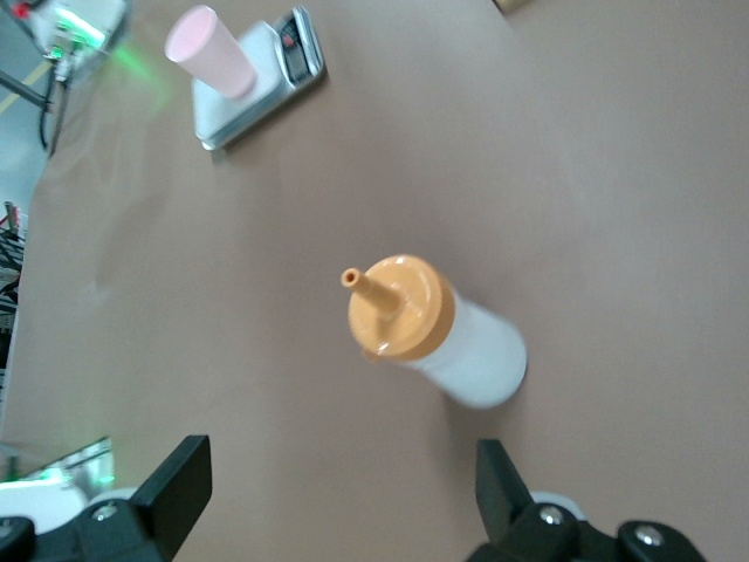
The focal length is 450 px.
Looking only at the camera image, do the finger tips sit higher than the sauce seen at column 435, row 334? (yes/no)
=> no
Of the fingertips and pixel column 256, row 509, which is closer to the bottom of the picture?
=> pixel column 256, row 509
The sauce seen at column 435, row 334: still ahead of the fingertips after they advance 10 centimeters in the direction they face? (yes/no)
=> no
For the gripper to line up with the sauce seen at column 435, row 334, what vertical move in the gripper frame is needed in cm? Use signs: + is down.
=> -2.8
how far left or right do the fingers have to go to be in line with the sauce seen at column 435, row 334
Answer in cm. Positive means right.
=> 4.0
